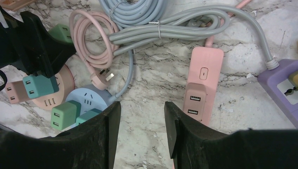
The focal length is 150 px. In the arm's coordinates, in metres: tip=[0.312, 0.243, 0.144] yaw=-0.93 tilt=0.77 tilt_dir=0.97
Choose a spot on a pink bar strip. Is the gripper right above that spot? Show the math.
Pink bar strip: pixel (210, 67)
Spot straight below the gripper: (167, 85)
Gap right in the picture ≈ 0.069 m
Gap up in the picture ≈ 0.034 m
Picture right, in the arm's axes = (cos(yaw), sin(yaw)) = (cos(-0.93), sin(-0.93)) = (0.598, -0.802)
Picture up, in the arm's axes = (-sin(yaw), cos(yaw)) = (0.802, 0.598)
Move = gap right · picture right + gap up · picture up = 0.069 · (0.598, -0.802) + 0.034 · (0.802, 0.598) = (0.069, -0.035) m
New position = tip + move = (0.312, 0.243) + (0.069, -0.035) = (0.381, 0.208) m
Distance to move = √(0.069² + (-0.035)²) = 0.077 m
Lined up (within 0.02 m)? 0.077 ≥ 0.02, so no
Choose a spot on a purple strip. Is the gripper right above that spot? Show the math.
Purple strip: pixel (281, 87)
Spot straight below the gripper: (167, 85)
Gap right in the picture ≈ 0.158 m
Gap up in the picture ≈ 0.007 m
Picture right, in the arm's axes = (cos(yaw), sin(yaw)) = (cos(-0.93), sin(-0.93)) = (0.598, -0.802)
Picture up, in the arm's axes = (-sin(yaw), cos(yaw)) = (0.802, 0.598)
Move = gap right · picture right + gap up · picture up = 0.158 · (0.598, -0.802) + 0.007 · (0.802, 0.598) = (0.100, -0.123) m
New position = tip + move = (0.312, 0.243) + (0.100, -0.123) = (0.412, 0.120) m
Distance to move = √(0.100² + (-0.123)²) = 0.159 m
Lined up (within 0.02 m)? 0.159 ≥ 0.02, so no
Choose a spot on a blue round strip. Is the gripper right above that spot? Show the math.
Blue round strip: pixel (90, 99)
Spot straight below the gripper: (167, 85)
Gap right in the picture ≈ -0.142 m
Gap up in the picture ≈ -0.029 m
Picture right, in the arm's axes = (cos(yaw), sin(yaw)) = (cos(-0.93), sin(-0.93)) = (0.598, -0.802)
Picture up, in the arm's axes = (-sin(yaw), cos(yaw)) = (0.802, 0.598)
Move = gap right · picture right + gap up · picture up = -0.142 · (0.598, -0.802) + (-0.029) · (0.802, 0.598) = (-0.108, 0.097) m
New position = tip + move = (0.312, 0.243) + (-0.108, 0.097) = (0.204, 0.340) m
Distance to move = √((-0.108)² + 0.097²) = 0.145 m
Lined up (within 0.02 m)? 0.145 ≥ 0.02, so no
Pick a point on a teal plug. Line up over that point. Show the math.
Teal plug: pixel (38, 86)
Spot straight below the gripper: (167, 85)
Gap right in the picture ≈ -0.215 m
Gap up in the picture ≈ -0.001 m
Picture right, in the arm's axes = (cos(yaw), sin(yaw)) = (cos(-0.93), sin(-0.93)) = (0.598, -0.802)
Picture up, in the arm's axes = (-sin(yaw), cos(yaw)) = (0.802, 0.598)
Move = gap right · picture right + gap up · picture up = -0.215 · (0.598, -0.802) + (-0.001) · (0.802, 0.598) = (-0.129, 0.172) m
New position = tip + move = (0.312, 0.243) + (-0.129, 0.172) = (0.183, 0.415) m
Distance to move = √((-0.129)² + 0.172²) = 0.215 m
Lined up already (within 0.02 m)? 0.215 ≥ 0.02, so no
